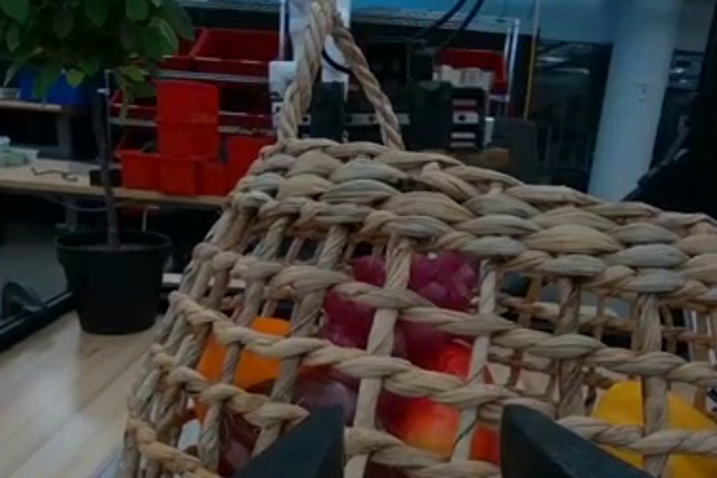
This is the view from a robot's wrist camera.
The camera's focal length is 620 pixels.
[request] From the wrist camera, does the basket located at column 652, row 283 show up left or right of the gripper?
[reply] right
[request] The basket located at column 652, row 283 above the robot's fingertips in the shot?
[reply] Yes
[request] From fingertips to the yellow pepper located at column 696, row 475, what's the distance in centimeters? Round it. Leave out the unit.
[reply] 11
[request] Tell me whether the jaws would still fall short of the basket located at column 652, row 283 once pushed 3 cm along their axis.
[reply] Yes
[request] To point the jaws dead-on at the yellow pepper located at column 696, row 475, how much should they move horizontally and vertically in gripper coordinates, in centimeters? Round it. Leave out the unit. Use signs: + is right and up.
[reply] [8, -4]
